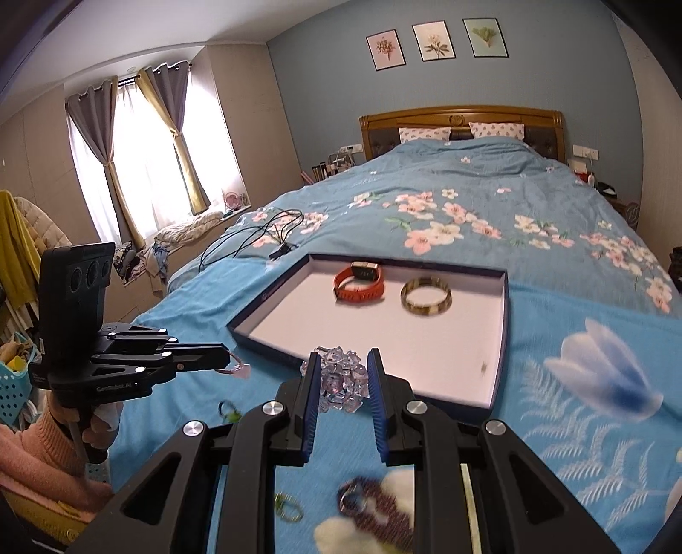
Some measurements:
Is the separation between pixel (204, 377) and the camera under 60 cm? Yes.
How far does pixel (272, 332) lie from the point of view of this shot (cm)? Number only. 32.2
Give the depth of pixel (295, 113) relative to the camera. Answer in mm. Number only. 2374
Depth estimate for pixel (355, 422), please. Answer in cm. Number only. 20.1
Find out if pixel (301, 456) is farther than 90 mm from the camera No.
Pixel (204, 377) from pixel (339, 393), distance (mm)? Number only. 225
